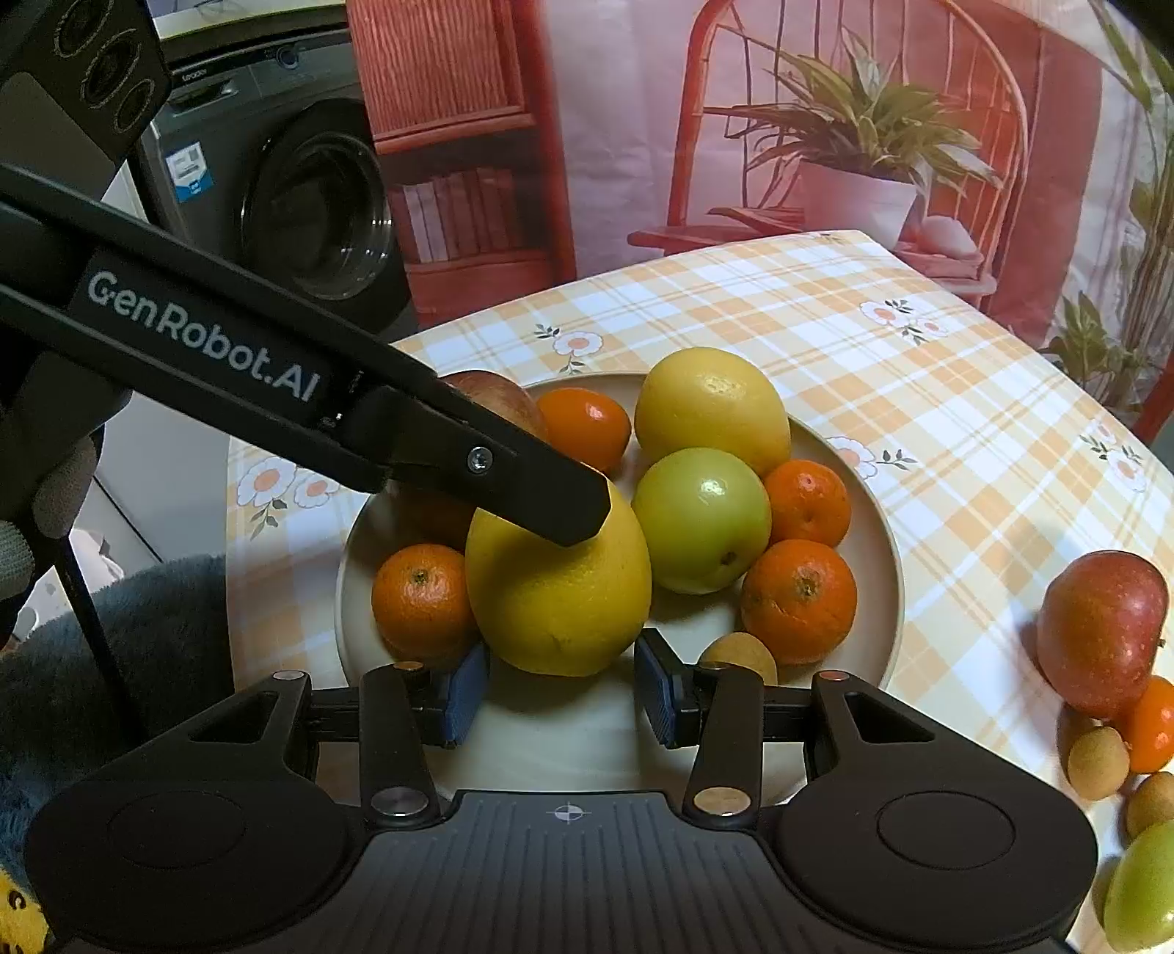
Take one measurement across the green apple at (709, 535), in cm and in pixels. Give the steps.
Physical size ≈ 4.5 cm
Edges: (685, 449), (724, 586)
Size in the image = √((724 − 685)² + (586 − 449)²) = 142 px
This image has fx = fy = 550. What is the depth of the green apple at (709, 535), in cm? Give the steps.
Distance from the camera = focal length × physical size ÷ size in the image = 550 × 4.5 ÷ 142 = 17.4 cm
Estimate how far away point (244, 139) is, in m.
0.58
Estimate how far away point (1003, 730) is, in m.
0.14
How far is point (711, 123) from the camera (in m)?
0.43
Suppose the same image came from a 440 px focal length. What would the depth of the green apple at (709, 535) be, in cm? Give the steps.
Distance from the camera = focal length × physical size ÷ size in the image = 440 × 4.5 ÷ 142 = 13.9 cm
